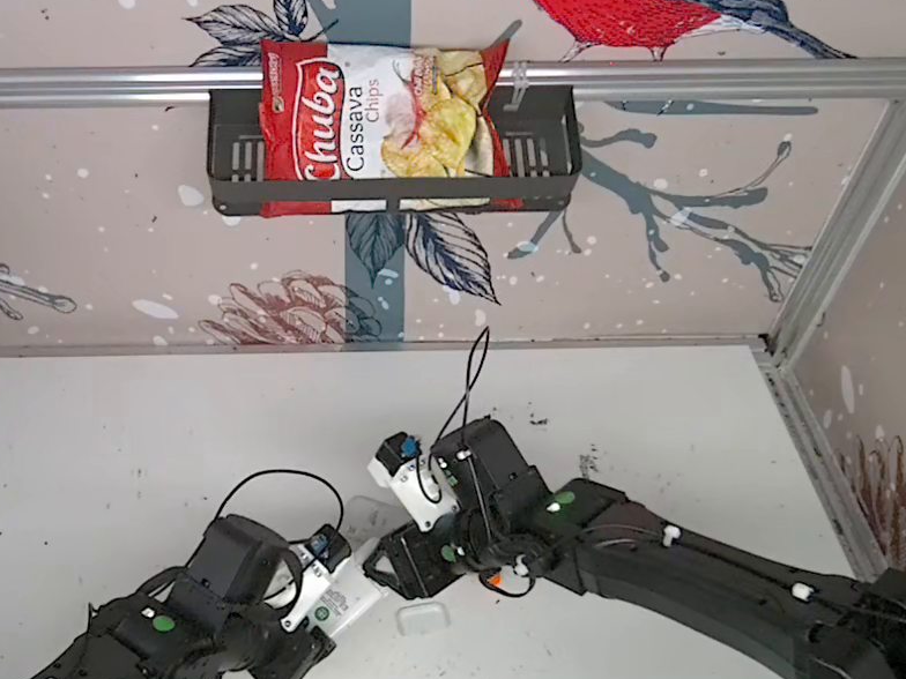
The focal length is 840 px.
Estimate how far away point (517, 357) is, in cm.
125.8
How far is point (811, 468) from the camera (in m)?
1.117
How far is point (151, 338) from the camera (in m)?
1.265
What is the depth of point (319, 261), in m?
1.178
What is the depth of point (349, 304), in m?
1.234
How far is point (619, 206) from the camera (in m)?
1.108
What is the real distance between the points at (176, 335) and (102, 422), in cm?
18.6
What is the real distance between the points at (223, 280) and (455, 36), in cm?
44.9
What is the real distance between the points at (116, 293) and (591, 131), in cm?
67.8
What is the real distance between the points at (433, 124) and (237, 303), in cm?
44.8
